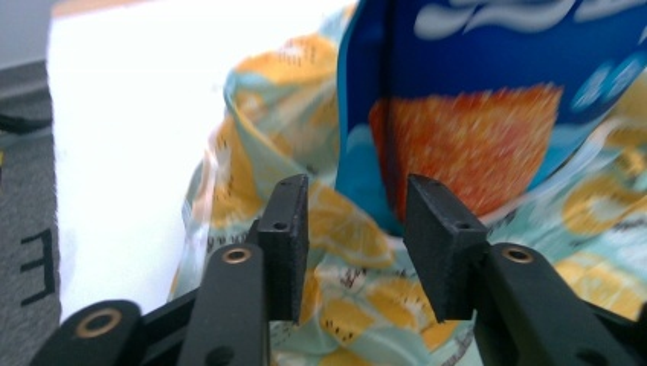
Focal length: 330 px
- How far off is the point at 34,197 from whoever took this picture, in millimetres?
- 934 mm
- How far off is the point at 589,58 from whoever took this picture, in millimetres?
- 108 mm
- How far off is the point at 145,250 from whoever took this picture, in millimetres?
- 182 mm
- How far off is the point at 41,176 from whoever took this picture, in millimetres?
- 980 mm
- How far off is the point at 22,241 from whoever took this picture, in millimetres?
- 852 mm
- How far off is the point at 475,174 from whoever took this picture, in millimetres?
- 138 mm
